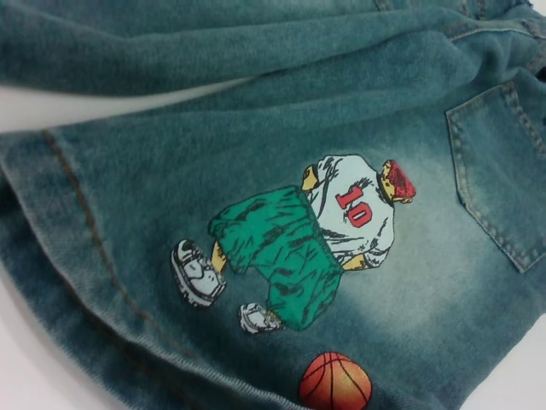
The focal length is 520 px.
the spot at (439,363)/the spot at (18,345) farther from lens:
the spot at (439,363)
the spot at (423,203)/the spot at (114,165) farther from lens:
the spot at (423,203)
range to the spot at (125,80):
18.5 cm
direct distance the spot at (125,80)–the spot at (18,345):
9.4 cm
the spot at (244,333) depth:
19.5 cm
